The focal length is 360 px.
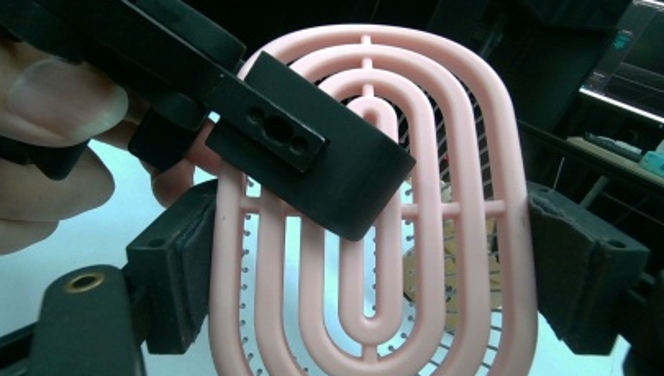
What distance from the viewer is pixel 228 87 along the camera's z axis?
2.82 inches

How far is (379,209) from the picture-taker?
0.080 meters

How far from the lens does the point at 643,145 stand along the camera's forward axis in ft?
4.286

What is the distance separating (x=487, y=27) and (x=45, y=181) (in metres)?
2.041

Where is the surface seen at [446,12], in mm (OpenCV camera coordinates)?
(439, -671, 1354)

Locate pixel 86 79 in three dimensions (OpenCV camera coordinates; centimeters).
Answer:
(-5.0, -2.2, 7.3)

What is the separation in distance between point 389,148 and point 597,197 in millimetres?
1706

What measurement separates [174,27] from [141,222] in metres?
0.234

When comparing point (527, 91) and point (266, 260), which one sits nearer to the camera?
point (266, 260)

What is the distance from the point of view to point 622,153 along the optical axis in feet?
3.881

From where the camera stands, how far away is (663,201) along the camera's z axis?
0.879m

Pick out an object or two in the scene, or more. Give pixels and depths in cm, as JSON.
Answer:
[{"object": "brush", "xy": [433, 158], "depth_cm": 8.0}]

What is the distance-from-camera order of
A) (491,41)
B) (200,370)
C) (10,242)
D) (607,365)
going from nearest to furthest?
(10,242), (200,370), (607,365), (491,41)

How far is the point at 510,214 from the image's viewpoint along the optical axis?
7.3 cm

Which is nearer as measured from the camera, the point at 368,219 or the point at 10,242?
the point at 368,219

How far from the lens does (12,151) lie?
100 millimetres

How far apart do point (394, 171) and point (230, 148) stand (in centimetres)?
3.4

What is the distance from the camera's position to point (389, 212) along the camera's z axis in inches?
3.03
